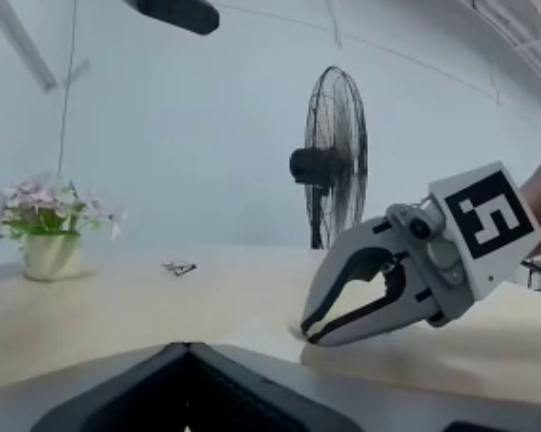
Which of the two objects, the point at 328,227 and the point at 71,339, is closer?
the point at 71,339

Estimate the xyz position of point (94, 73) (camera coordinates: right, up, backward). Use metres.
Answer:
(-0.913, 0.784, -1.233)

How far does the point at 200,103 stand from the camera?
1.525m

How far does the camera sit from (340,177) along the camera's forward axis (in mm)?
1255

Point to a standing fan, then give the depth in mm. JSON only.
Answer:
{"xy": [334, 166], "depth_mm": 1233}

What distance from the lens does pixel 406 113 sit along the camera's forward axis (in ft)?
7.534

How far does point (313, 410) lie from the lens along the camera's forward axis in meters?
0.068

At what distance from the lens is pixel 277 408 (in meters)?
0.069

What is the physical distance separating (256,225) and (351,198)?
636 millimetres

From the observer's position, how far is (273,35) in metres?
1.719

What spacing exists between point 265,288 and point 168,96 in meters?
1.359

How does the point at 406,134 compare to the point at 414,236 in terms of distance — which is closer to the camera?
the point at 414,236

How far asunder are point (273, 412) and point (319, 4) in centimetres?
245.2

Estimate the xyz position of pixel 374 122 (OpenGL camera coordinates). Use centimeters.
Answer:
(79.4, 67.9, -212.7)

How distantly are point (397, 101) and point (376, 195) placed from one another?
79.2 centimetres

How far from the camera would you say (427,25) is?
8.066 ft

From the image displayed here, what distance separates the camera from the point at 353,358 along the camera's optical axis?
24.2 cm
